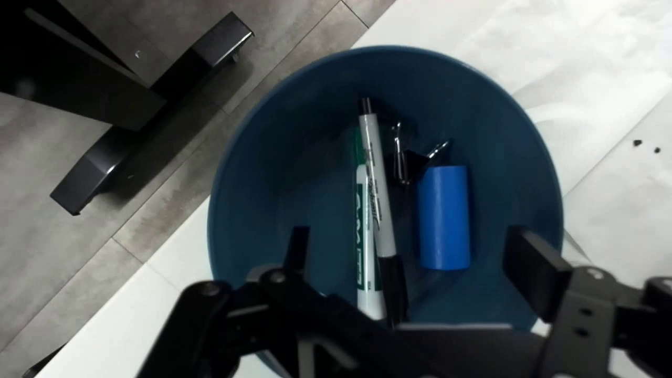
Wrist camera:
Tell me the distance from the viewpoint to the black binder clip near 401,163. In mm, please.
around 208 mm
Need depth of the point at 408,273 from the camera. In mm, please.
around 225 mm
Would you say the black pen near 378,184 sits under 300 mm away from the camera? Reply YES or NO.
YES
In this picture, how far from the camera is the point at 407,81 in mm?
around 192 mm
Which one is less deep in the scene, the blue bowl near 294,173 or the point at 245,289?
the point at 245,289
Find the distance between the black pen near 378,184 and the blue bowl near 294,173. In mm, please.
around 51 mm
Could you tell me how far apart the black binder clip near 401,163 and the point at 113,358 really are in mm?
around 210 mm
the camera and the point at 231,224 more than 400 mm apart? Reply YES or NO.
NO
